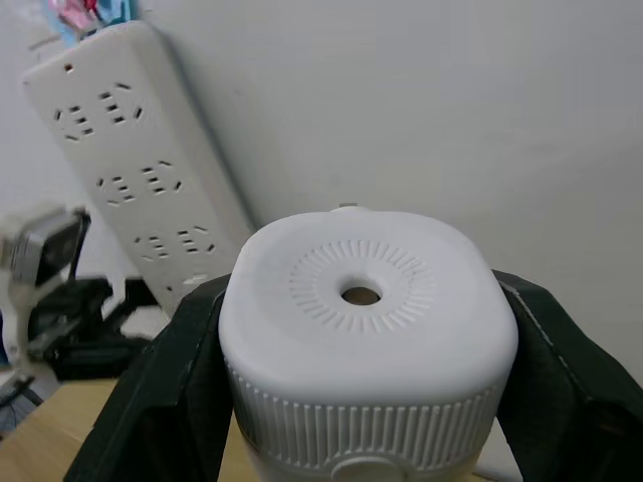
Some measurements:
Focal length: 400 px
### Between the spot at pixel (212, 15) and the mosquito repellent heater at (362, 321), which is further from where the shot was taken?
spot at pixel (212, 15)

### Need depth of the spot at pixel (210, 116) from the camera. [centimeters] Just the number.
25.4

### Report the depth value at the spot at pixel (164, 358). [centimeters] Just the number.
6.2

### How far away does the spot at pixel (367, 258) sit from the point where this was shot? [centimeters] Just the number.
8.6

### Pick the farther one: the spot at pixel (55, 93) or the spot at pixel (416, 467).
spot at pixel (55, 93)

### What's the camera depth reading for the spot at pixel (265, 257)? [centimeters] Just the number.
8.4

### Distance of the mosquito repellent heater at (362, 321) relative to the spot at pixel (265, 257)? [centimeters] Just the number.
2.6

